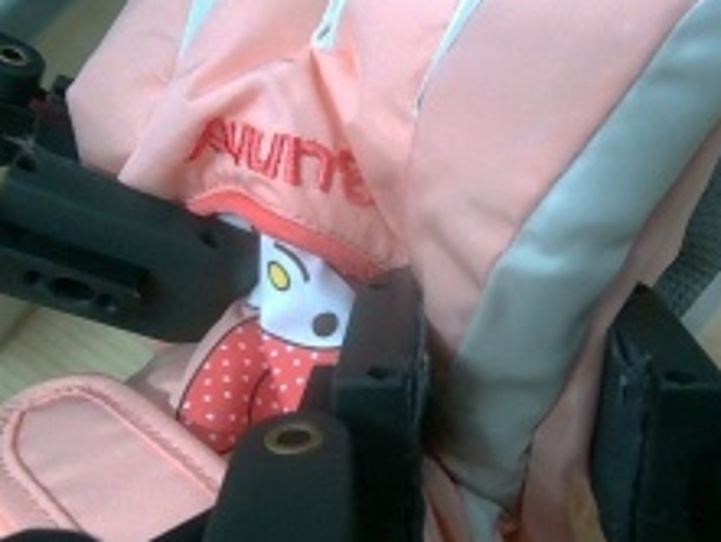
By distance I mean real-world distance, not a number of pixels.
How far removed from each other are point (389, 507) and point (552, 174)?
39 mm

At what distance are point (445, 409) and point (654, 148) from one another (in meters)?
0.04

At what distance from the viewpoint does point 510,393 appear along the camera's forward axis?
84 millimetres

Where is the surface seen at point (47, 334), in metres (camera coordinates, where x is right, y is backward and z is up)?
(-0.119, -0.283, -0.025)

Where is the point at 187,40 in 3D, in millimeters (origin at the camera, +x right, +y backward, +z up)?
(-22, -95, 30)

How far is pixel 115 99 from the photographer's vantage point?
98 millimetres

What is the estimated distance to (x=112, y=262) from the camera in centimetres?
9.7

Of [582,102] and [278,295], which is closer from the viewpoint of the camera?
[582,102]

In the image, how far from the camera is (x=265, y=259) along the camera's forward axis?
0.09 meters

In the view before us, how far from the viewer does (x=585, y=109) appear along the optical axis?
70mm

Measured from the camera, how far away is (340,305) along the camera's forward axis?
3.55 inches

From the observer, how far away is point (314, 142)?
88 mm

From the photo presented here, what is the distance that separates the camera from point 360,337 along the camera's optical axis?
80 mm

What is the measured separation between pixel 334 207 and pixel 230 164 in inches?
0.58

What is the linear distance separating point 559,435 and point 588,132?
0.04m

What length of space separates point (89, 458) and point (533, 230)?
0.06 metres

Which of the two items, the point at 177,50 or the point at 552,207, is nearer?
the point at 552,207

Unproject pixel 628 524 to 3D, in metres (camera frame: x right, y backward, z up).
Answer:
(0.030, -0.077, -0.029)

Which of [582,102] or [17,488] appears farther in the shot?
[17,488]

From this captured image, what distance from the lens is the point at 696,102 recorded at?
0.222ft
